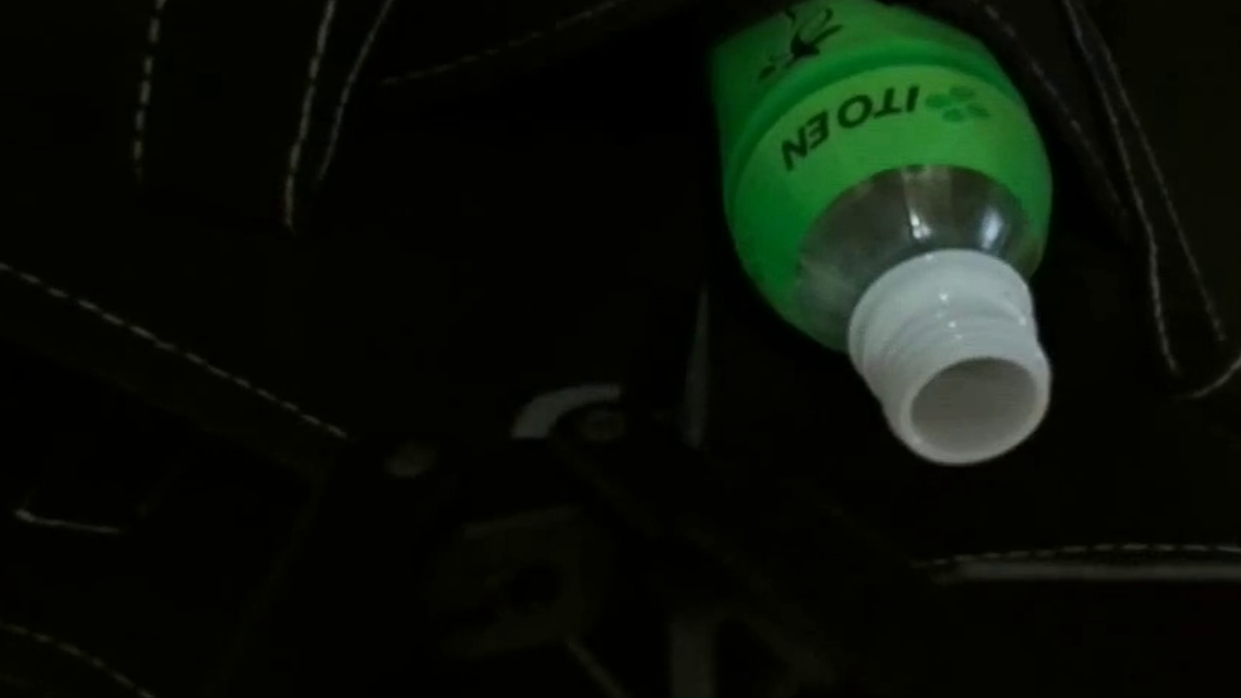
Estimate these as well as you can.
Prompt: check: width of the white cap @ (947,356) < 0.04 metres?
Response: yes

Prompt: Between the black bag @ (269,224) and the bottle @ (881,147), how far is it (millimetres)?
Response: I'd say 109 millimetres.

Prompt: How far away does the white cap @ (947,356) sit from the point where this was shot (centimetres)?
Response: The camera is 16.4 centimetres from the white cap @ (947,356).

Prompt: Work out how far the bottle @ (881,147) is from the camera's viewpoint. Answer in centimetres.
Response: Looks like 19.0 centimetres.

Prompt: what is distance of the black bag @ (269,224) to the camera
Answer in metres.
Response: Depth: 0.194 metres.

